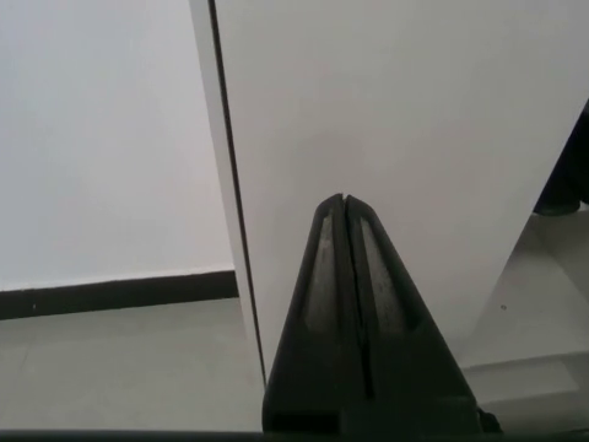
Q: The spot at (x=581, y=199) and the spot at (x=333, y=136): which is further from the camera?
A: The spot at (x=581, y=199).
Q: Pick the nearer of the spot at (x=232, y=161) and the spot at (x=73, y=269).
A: The spot at (x=232, y=161).
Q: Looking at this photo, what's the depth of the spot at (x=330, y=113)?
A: 10.1 in.
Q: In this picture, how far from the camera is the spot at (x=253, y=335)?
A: 15.5 in.
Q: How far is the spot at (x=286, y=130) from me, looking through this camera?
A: 10.1 in.
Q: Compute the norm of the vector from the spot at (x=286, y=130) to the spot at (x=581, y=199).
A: 17.1 in.
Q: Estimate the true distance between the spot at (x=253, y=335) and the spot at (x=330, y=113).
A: 9.4 in.
